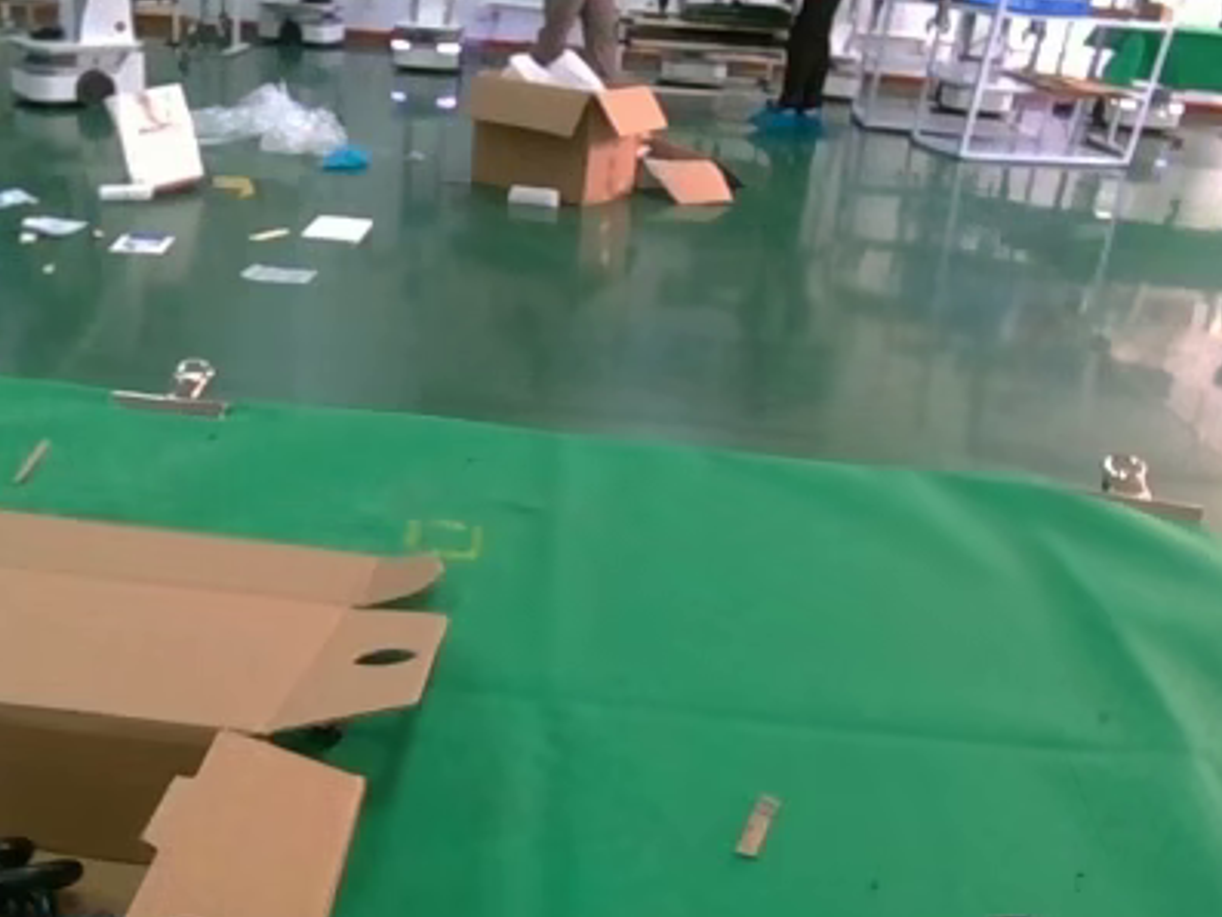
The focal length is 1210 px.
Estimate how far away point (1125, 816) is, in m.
0.466
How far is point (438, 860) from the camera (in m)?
0.421
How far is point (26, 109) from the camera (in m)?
5.029
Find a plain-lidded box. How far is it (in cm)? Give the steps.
Position in the image: (570, 143)
Edge pixels: (476, 134), (638, 148)
Size in pixels = √((638 - 476)² + (148 - 134)²) = 163 px
Actual size ≈ 59.0 cm
Depth = focal length · actual size / size in pixels = 1210 · 59.0 / 163 = 438.0 cm
